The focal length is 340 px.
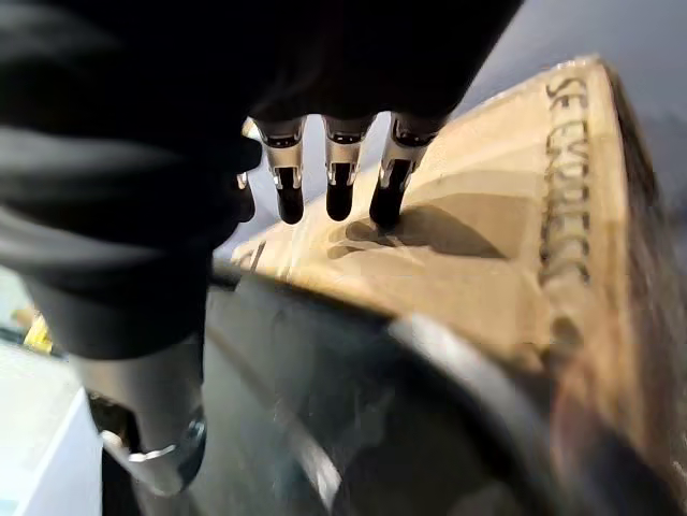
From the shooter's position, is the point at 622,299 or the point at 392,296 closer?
the point at 622,299

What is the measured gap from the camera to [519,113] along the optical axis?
0.137m

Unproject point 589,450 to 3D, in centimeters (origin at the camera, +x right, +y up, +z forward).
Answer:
(5.7, -3.8, 7.3)

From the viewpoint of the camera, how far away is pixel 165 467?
0.269 ft

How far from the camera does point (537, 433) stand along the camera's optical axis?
0.082 meters

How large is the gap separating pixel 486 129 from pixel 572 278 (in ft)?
0.262

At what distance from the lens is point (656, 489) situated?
6.5 centimetres

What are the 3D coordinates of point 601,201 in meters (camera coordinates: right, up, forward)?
(0.081, 0.022, 0.100)

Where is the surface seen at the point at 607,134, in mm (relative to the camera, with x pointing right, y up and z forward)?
(90, 45, 109)

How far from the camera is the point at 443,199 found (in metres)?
0.141

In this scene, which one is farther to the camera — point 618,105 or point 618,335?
point 618,105

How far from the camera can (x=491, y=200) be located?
12.5cm

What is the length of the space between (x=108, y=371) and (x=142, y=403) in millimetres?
11

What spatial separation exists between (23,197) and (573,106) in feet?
0.519

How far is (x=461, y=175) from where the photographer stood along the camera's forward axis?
0.142 metres

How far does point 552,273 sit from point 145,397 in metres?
0.111

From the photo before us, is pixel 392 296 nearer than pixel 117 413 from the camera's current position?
No

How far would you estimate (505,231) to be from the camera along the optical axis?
0.379ft

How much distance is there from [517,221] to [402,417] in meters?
0.077

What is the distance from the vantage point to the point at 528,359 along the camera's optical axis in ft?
0.298

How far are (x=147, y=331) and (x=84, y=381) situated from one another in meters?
0.019
